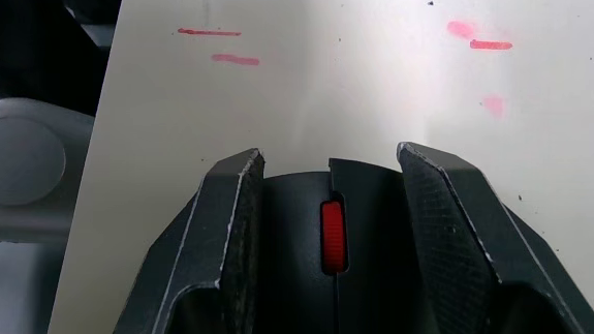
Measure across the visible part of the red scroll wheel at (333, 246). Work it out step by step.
True size ~ 1.6 cm
Edges: (332, 200), (334, 274)
Size in the image = sqrt((334 - 332)**2 + (274 - 200)**2) = 74 px
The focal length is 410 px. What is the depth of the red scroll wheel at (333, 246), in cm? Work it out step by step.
Depth = focal length * true size / size in the image = 410 * 1.6 / 74 = 8.9 cm
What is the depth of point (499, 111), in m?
0.122
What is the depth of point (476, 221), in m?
0.063
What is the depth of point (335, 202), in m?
0.090
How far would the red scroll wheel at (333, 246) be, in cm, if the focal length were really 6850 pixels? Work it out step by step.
Depth = focal length * true size / size in the image = 6850 * 1.6 / 74 = 148.1 cm
